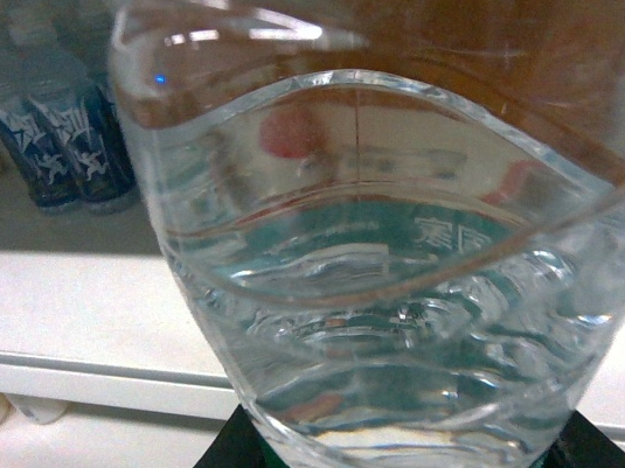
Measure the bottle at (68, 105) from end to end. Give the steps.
Real size ≈ 24.9 cm
Edge pixels: (17, 9), (124, 208)
Size in the image = √((124 - 17)² + (208 - 9)²) = 226 px
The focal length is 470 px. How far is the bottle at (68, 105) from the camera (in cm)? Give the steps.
Depth = focal length × real size / size in the image = 470 × 24.9 / 226 = 51.8 cm
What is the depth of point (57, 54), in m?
0.472
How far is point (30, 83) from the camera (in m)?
0.485
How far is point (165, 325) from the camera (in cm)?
40.6
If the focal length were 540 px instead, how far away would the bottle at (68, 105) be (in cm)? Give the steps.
Depth = focal length × real size / size in the image = 540 × 24.9 / 226 = 59.5 cm
